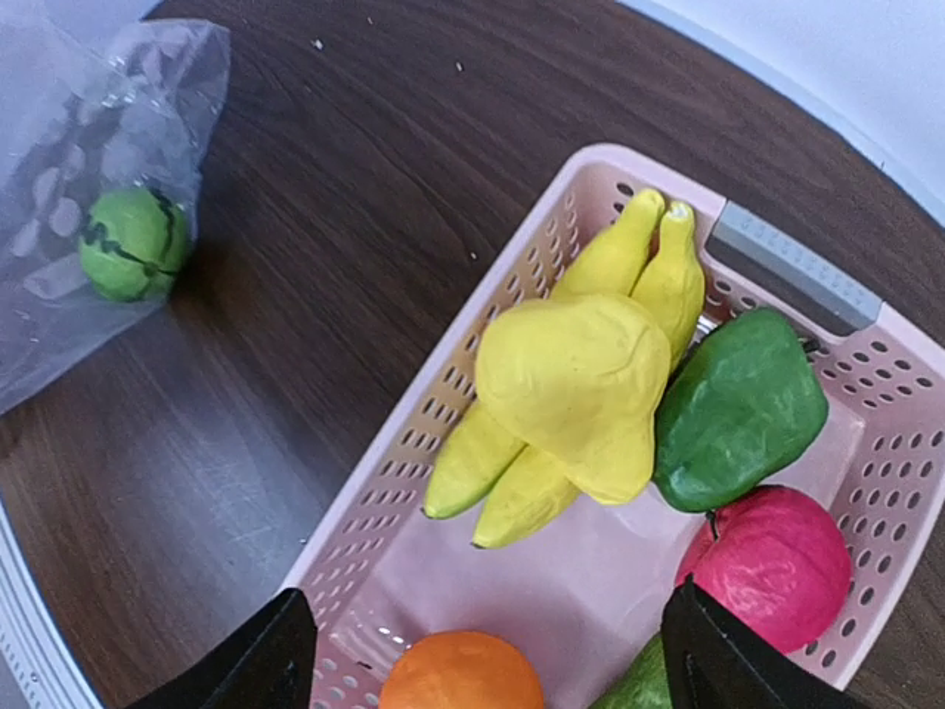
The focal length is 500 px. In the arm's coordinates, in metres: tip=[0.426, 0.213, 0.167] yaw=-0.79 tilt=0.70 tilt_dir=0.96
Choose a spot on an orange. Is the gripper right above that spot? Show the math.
Orange: at (464, 668)
Spot straight below the gripper: (533, 540)
Gap right in the picture: about -0.026 m
Gap up in the picture: about -0.050 m
Picture right, in the arm's axes = (cos(yaw), sin(yaw)) = (cos(-0.79), sin(-0.79)) = (0.704, -0.710)
Picture up, in the arm's axes = (-sin(yaw), cos(yaw)) = (0.710, 0.704)
Move = gap right * picture right + gap up * picture up = -0.026 * (0.704, -0.710) + (-0.050) * (0.710, 0.704) = (-0.054, -0.017) m
Goal = tip + move = (0.426, 0.213) + (-0.054, -0.017) = (0.372, 0.196) m
Length of the move = sqrt((-0.054)^2 + (-0.017)^2) = 0.057 m
Lined up (within 0.02 m)? 0.057 >= 0.02, so no
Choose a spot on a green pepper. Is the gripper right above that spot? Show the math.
Green pepper: at (743, 409)
Spot straight below the gripper: (533, 540)
Gap right in the picture: about 0.091 m
Gap up in the picture: about 0.052 m
Picture right, in the arm's axes = (cos(yaw), sin(yaw)) = (cos(-0.79), sin(-0.79)) = (0.704, -0.710)
Picture up, in the arm's axes = (-sin(yaw), cos(yaw)) = (0.710, 0.704)
Move = gap right * picture right + gap up * picture up = 0.091 * (0.704, -0.710) + 0.052 * (0.710, 0.704) = (0.101, -0.028) m
Goal = tip + move = (0.426, 0.213) + (0.101, -0.028) = (0.527, 0.185) m
Length of the move = sqrt(0.101^2 + (-0.028)^2) = 0.105 m
Lined up (within 0.02 m)? 0.105 >= 0.02, so no
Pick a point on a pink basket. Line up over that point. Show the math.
Pink basket: at (389, 576)
Spot straight below the gripper: (533, 540)
Gap right in the picture: about -0.078 m
Gap up in the picture: about -0.022 m
Picture right, in the arm's axes = (cos(yaw), sin(yaw)) = (cos(-0.79), sin(-0.79)) = (0.704, -0.710)
Picture up, in the arm's axes = (-sin(yaw), cos(yaw)) = (0.710, 0.704)
Move = gap right * picture right + gap up * picture up = -0.078 * (0.704, -0.710) + (-0.022) * (0.710, 0.704) = (-0.071, 0.040) m
Goal = tip + move = (0.426, 0.213) + (-0.071, 0.040) = (0.355, 0.253) m
Length of the move = sqrt((-0.071)^2 + 0.040^2) = 0.081 m
Lined up before the move (within 0.02 m)? 0.081 >= 0.02, so no
